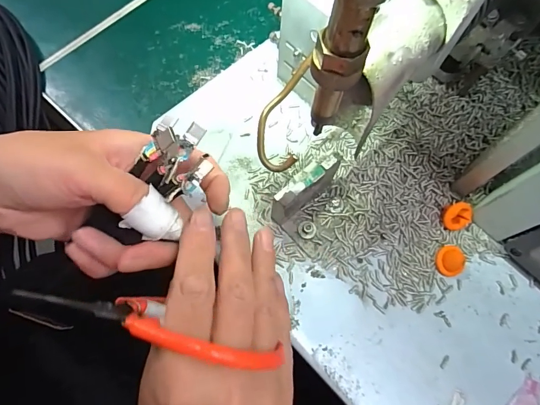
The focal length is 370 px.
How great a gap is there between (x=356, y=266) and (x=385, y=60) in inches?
5.40

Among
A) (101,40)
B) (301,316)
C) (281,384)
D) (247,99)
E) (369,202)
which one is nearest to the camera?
(281,384)

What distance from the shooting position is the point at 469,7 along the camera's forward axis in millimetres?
151

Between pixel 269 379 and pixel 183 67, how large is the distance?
0.257m

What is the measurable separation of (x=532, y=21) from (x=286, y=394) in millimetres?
303

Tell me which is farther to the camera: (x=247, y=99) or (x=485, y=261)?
(x=247, y=99)

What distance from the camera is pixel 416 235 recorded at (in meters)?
0.258

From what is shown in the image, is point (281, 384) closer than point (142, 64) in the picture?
Yes

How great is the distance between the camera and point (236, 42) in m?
0.330

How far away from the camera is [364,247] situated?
0.254 m

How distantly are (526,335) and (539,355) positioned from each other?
13 mm

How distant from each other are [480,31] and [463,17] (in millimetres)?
119

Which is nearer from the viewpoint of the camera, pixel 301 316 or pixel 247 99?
pixel 301 316

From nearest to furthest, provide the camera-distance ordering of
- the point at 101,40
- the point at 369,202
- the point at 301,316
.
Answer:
the point at 301,316 → the point at 369,202 → the point at 101,40

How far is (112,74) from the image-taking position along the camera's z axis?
31.4 cm

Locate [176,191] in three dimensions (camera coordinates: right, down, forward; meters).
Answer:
(-0.048, -0.006, 0.192)

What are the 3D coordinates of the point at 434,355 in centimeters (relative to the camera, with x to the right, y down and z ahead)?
(10.2, 9.5, 23.2)

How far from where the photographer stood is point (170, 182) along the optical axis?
0.622 feet

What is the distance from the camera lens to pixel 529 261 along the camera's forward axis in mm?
243

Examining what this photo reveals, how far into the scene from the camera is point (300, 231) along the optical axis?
0.253m

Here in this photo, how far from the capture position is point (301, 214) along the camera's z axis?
0.258 m

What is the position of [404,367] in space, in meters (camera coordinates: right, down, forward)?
(0.082, 0.101, 0.230)

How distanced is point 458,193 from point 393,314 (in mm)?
100
